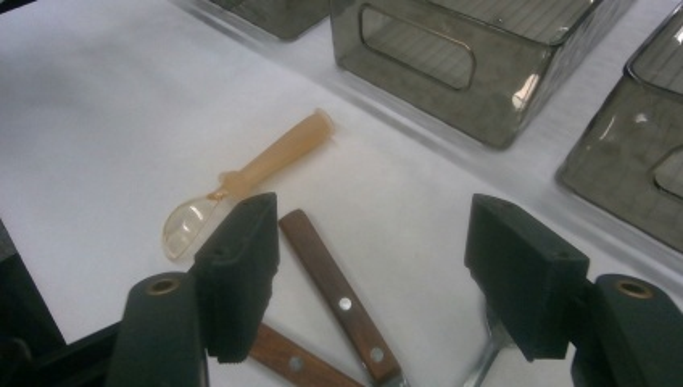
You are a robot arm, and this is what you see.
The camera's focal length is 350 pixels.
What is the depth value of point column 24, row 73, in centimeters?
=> 30.5 centimeters from the camera.
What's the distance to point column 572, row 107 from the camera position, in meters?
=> I'd say 0.241 meters.
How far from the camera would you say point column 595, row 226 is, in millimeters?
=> Around 191 millimeters.
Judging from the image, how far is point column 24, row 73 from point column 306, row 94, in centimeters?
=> The distance is about 25.6 centimeters.
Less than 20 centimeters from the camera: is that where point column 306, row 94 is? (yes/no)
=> no
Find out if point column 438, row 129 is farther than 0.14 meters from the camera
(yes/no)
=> yes
